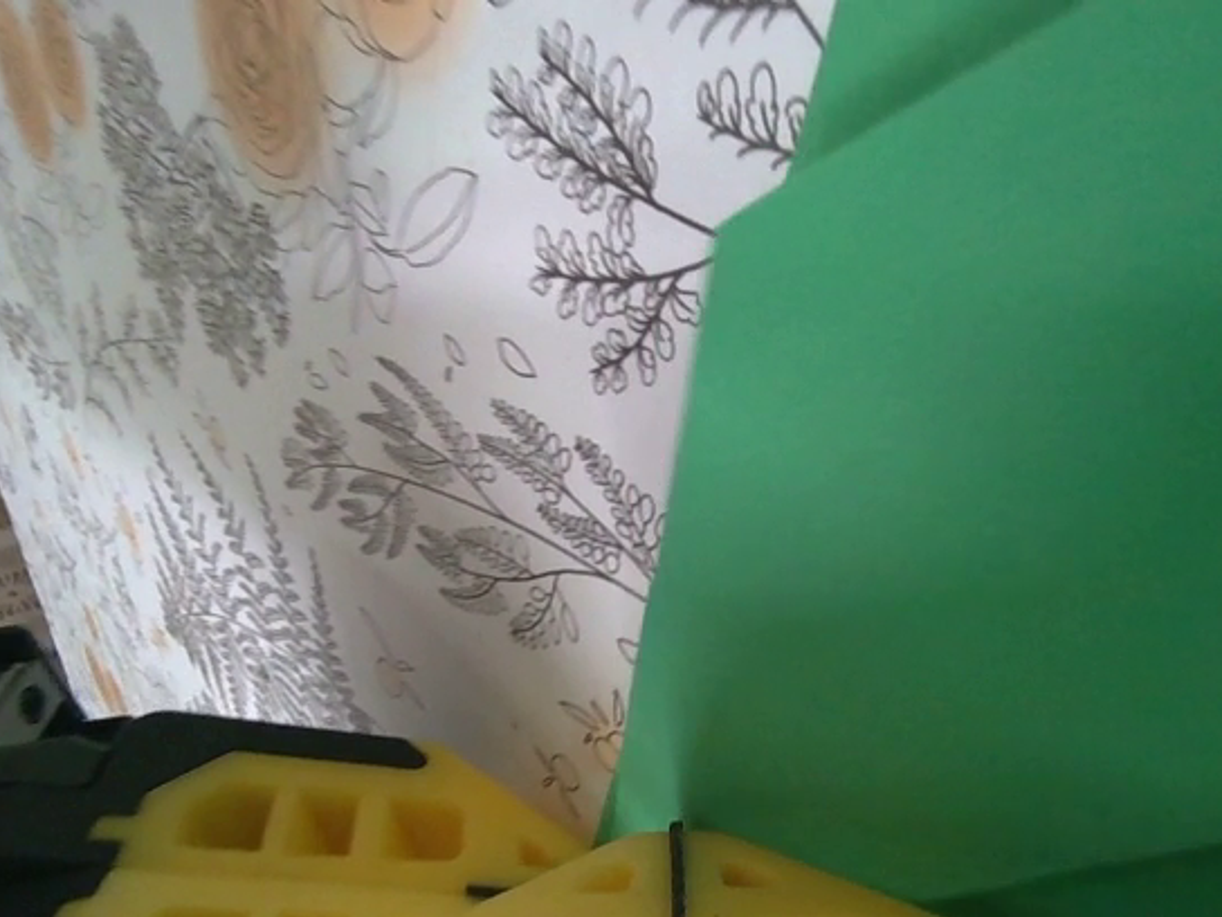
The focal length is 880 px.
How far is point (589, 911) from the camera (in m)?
0.072
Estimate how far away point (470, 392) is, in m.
0.111
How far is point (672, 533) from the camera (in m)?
0.083
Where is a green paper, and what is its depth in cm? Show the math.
Location: (1016, 594)
Edges: (996, 59), (996, 886)
Size in pixels = 886 - 59 = 827 px
True size ≈ 5.7 cm
Distance = focal length × true size / size in pixels = 880 × 5.7 / 827 = 6.1 cm
